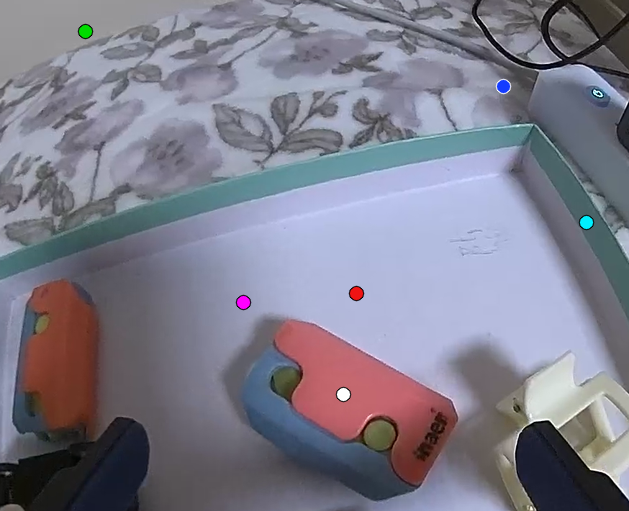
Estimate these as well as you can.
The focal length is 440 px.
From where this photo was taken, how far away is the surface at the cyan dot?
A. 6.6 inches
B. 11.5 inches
A. 6.6 inches
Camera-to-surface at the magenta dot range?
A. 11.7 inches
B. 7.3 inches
B. 7.3 inches
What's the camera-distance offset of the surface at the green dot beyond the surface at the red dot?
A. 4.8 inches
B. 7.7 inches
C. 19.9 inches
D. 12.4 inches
B. 7.7 inches
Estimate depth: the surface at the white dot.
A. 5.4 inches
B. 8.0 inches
A. 5.4 inches
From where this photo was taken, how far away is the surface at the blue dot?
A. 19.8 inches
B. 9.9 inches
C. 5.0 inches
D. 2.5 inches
B. 9.9 inches
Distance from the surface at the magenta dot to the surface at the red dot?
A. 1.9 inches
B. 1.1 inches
A. 1.9 inches
